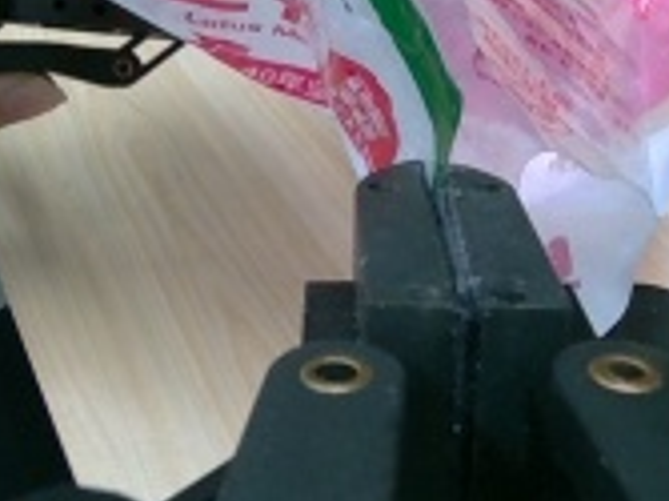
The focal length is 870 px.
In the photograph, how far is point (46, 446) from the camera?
403mm

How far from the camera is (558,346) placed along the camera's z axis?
0.262ft

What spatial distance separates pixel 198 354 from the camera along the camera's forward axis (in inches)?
11.64

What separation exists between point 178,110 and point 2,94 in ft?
0.47

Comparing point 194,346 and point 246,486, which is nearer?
point 246,486

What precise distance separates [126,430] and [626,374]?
236 millimetres

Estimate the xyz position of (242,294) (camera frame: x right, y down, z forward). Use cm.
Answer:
(-3.2, 1.5, 30.5)

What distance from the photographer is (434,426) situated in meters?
0.08

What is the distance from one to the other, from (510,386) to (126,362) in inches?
9.37

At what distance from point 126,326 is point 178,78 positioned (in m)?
0.13

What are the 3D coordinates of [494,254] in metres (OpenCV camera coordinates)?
(0.016, 0.000, 0.089)

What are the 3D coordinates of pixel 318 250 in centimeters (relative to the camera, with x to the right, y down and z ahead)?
(-0.5, 0.0, 30.7)

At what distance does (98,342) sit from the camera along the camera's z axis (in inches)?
12.19

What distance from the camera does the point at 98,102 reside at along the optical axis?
38.7 centimetres

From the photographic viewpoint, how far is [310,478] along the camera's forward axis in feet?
0.20

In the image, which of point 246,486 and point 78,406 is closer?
point 246,486

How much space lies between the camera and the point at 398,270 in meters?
0.09

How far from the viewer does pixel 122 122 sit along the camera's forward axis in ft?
1.23

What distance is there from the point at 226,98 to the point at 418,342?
298 millimetres

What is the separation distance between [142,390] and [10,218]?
0.11 m
